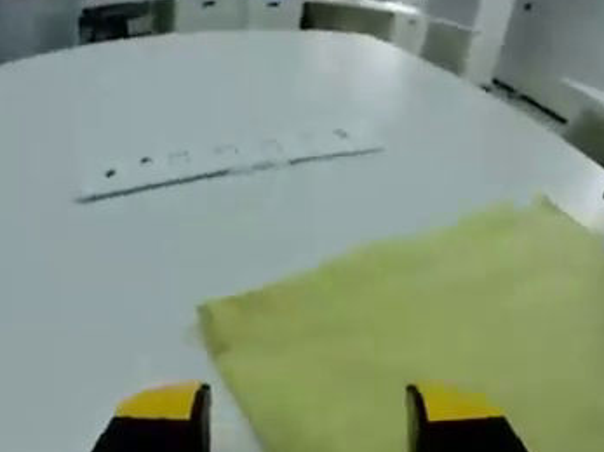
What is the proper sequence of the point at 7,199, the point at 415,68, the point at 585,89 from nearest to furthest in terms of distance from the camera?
the point at 7,199, the point at 415,68, the point at 585,89

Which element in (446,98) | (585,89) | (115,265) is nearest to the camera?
(115,265)

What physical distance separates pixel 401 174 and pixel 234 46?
0.490 metres

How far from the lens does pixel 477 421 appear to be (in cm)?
7.9

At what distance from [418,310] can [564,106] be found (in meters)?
4.831

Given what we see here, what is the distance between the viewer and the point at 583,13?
2.857 m

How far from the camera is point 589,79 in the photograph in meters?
3.125

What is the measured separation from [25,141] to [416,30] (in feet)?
9.834

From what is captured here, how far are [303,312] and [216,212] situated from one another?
10.2 centimetres

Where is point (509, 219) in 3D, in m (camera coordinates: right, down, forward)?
(0.183, -0.006, 0.292)

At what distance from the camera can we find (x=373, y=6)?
2322 mm

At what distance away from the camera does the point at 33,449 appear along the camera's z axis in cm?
10.9

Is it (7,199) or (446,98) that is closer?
(7,199)

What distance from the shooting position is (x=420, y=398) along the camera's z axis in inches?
3.70

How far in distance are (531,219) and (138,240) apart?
32.9 cm

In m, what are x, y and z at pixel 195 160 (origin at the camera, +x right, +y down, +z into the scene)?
(-0.090, -0.055, 0.302)

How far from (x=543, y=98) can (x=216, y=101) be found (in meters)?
4.813

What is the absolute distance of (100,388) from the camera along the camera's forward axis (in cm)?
14.3

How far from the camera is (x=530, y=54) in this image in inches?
146.26

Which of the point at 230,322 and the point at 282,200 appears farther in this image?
the point at 282,200

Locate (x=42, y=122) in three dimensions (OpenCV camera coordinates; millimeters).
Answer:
(-298, -120, 337)

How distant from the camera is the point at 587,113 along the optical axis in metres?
1.504

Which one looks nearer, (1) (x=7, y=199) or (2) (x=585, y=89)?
(1) (x=7, y=199)
